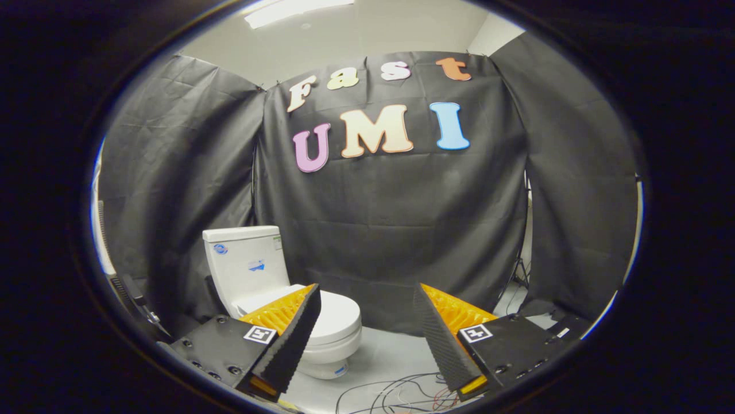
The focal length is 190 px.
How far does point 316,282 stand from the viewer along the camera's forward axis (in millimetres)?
1079

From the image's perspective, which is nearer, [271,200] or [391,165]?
[391,165]

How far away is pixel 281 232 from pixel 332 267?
1.320 ft

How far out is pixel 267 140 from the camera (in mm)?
1033

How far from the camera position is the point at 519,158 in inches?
25.09

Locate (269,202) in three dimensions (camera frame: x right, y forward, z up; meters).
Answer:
(-0.637, 1.047, 0.085)

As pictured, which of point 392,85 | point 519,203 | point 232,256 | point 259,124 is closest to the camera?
point 232,256

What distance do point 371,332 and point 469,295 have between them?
1.842 ft

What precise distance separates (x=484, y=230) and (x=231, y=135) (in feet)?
5.00

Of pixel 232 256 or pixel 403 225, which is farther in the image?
pixel 403 225

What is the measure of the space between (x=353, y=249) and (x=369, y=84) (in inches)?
41.55

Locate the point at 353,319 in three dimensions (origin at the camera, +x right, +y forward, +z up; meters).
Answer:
(-0.049, 0.439, -0.331)

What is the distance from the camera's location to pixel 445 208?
30.20 inches

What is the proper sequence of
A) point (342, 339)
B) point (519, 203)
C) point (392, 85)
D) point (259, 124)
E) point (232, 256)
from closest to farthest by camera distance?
point (342, 339) → point (232, 256) → point (519, 203) → point (392, 85) → point (259, 124)

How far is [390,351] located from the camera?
64.8cm

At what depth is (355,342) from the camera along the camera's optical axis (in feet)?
1.38

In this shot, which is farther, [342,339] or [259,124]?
[259,124]

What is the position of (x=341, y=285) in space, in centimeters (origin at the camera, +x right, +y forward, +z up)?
(-17.5, 101.2, -47.1)

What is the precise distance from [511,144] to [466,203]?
40.8 cm

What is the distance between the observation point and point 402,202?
0.83m

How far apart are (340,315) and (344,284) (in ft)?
1.85

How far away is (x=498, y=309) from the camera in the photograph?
72.8cm

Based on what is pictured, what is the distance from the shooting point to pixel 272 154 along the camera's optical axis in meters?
1.05
